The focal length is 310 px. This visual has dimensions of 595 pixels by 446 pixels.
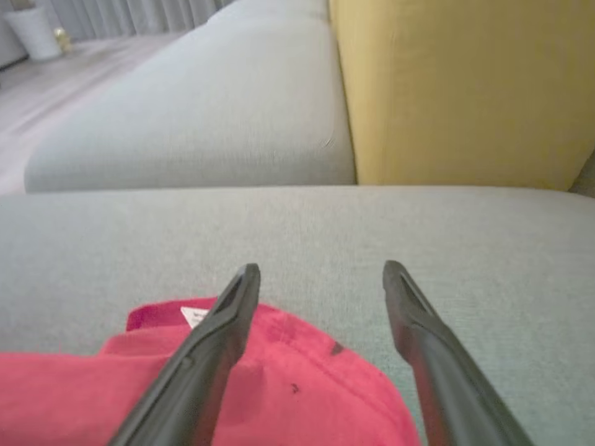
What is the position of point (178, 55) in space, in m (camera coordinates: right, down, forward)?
(-0.306, -0.431, 0.833)

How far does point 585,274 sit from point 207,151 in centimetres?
46.7

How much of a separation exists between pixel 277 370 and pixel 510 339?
0.144 meters

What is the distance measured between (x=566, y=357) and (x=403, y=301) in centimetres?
16.2

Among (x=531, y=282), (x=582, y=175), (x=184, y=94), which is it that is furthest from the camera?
(x=184, y=94)

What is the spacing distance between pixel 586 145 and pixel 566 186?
0.065 metres

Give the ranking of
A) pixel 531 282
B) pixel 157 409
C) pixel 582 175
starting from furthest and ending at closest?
1. pixel 582 175
2. pixel 531 282
3. pixel 157 409

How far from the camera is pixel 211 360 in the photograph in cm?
7.3

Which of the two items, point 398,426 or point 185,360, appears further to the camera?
point 398,426

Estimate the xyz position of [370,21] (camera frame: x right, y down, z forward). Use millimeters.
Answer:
(90, -248, 385)

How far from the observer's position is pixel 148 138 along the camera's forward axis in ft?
1.649

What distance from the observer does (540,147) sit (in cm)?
36.3

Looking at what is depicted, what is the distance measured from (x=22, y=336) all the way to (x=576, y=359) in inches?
13.81

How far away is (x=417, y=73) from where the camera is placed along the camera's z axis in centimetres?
33.6

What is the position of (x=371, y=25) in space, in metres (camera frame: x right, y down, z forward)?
(0.090, -0.239, 0.378)

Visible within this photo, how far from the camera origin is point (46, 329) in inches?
7.98

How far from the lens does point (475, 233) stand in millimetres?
254

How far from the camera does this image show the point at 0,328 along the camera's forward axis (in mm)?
207

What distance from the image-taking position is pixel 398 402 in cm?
13.5

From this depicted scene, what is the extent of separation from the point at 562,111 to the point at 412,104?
0.171m

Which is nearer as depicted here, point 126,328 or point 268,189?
point 126,328

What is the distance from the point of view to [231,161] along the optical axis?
0.473 m

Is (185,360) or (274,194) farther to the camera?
(274,194)
